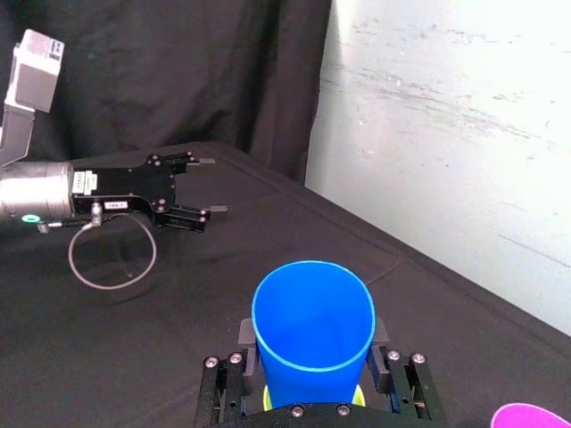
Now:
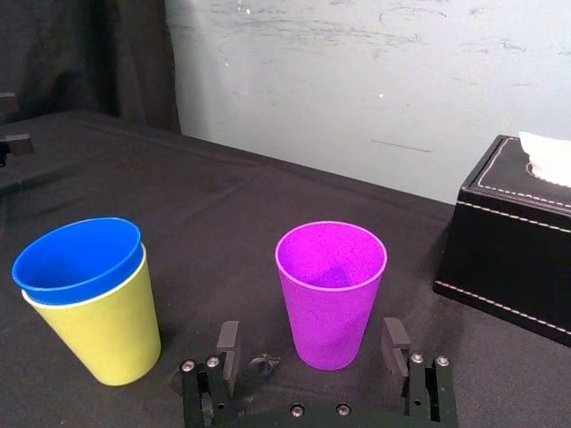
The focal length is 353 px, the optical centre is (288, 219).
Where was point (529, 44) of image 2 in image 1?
out of view
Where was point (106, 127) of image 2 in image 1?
[247, 168]
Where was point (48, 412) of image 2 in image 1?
out of view
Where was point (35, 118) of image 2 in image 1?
[185, 144]
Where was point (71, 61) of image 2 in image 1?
[228, 101]
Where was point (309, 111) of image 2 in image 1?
[437, 189]
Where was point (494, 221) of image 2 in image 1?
out of view
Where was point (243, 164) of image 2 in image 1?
[381, 247]
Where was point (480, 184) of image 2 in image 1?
out of view
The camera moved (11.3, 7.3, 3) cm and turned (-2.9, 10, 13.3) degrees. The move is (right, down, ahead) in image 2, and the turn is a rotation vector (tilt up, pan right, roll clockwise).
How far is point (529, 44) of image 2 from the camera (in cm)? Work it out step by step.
Same point in image 1: out of view, so can't triangulate
Depth ≈ 48.8 cm
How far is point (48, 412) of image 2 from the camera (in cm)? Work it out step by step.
Same point in image 1: out of view, so can't triangulate
Depth ≈ 21.0 cm
